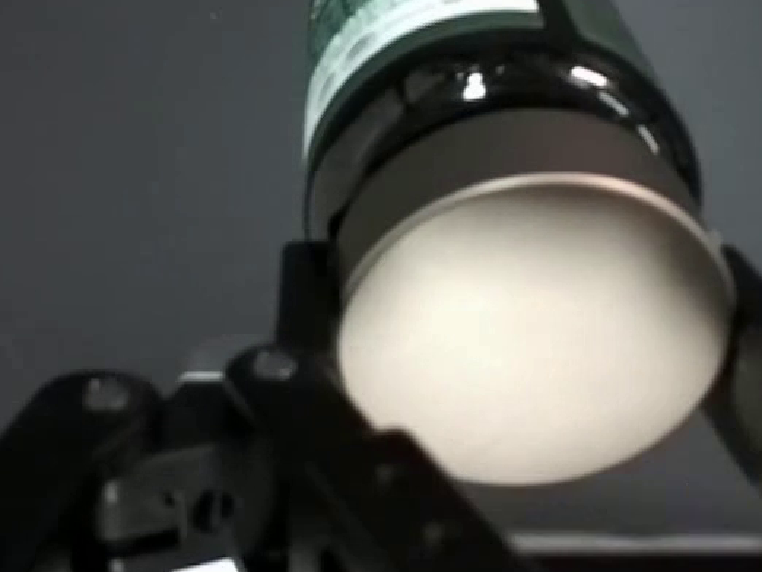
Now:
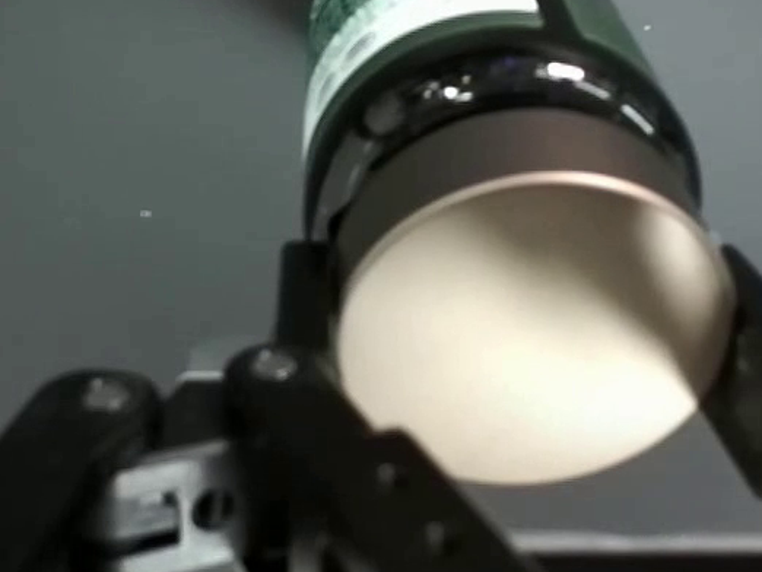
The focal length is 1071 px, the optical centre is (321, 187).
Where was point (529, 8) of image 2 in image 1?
moved
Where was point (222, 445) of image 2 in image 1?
on the gripper
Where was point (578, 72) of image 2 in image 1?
moved
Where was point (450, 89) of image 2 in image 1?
moved
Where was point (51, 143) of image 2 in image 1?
out of view
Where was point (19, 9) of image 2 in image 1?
out of view
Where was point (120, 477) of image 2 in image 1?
on the gripper
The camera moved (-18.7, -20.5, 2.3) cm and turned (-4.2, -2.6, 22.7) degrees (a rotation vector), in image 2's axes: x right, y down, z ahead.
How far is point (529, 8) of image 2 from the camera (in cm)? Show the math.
In image 1: it moved, so can't triangulate
Depth by eye: about 16.8 cm
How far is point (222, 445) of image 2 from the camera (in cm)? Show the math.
In image 1: it moves with the camera, so can't triangulate
Depth by eye: about 11.5 cm
